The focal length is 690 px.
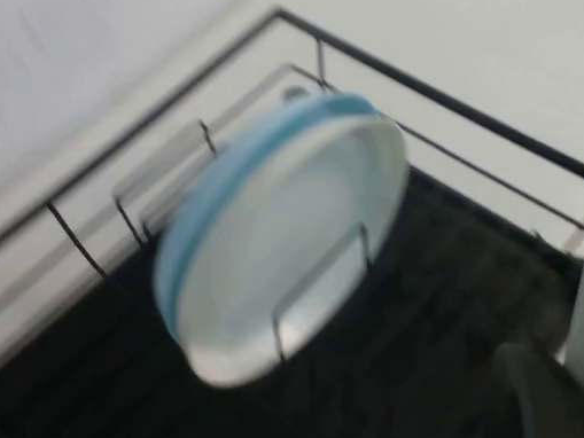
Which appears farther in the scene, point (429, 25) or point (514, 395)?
point (429, 25)

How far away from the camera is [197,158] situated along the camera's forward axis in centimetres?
58.6

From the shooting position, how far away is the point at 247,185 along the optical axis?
1.144 feet

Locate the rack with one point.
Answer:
[445,103]

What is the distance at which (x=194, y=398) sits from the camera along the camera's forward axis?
458 mm

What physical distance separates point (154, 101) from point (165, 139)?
0.048 m

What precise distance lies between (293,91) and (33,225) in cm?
24.3

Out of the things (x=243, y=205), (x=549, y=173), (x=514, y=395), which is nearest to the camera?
(x=514, y=395)

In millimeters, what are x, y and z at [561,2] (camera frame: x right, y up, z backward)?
(238, 191, -625)

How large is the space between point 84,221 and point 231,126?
14.7cm

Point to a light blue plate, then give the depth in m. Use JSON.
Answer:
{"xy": [199, 224], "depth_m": 0.350}

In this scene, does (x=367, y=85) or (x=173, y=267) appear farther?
(x=367, y=85)

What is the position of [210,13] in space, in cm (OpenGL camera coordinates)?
(-7.7, 19.5, -67.2)

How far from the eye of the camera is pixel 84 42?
58.7 centimetres

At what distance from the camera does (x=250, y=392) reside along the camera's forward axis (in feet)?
1.493

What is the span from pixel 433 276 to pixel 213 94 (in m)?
0.269

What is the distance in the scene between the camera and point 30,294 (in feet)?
1.739

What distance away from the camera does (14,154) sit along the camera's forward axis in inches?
23.23

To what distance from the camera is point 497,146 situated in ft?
1.812

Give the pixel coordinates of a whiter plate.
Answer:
(296, 241)
